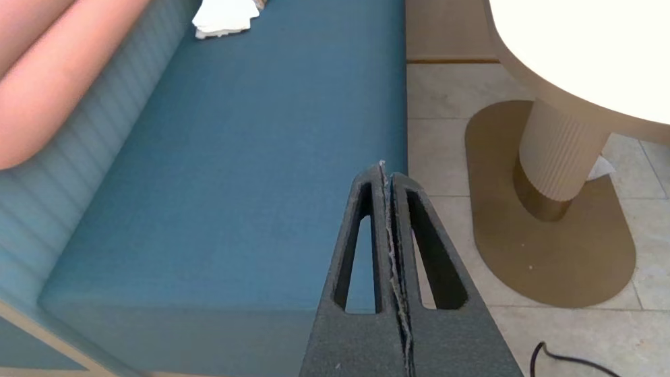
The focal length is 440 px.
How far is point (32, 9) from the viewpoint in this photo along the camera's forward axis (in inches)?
22.75

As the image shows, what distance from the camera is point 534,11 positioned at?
45.7 centimetres

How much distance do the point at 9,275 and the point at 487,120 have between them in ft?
4.429

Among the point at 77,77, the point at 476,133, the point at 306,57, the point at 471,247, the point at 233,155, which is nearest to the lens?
the point at 77,77

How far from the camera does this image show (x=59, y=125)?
62.5 centimetres

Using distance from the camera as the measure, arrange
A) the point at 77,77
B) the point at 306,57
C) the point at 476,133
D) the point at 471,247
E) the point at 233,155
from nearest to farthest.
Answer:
the point at 77,77 < the point at 233,155 < the point at 306,57 < the point at 471,247 < the point at 476,133

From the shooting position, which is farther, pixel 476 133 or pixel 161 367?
pixel 476 133

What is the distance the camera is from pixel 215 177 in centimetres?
74.2

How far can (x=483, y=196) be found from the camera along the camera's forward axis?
1.280 metres

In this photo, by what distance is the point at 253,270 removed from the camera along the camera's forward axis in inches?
24.33

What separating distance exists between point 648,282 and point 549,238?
0.834ft

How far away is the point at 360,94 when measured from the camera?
84.1 cm

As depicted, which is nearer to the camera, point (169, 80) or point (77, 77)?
point (77, 77)

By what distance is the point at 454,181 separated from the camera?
133.2cm

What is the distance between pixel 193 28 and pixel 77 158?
0.503 meters

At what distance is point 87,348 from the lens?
76.4cm

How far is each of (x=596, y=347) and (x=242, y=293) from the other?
34.36 inches

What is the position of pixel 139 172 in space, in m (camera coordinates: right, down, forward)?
(-0.338, -0.027, 0.771)

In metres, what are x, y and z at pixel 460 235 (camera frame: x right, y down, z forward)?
(0.345, 0.128, 1.207)

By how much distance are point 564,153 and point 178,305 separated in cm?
88.3

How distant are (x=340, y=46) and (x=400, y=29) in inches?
6.15

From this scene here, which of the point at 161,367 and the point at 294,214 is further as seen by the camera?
the point at 161,367

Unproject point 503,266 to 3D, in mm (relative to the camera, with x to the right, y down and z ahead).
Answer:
(441, 204, 1137)
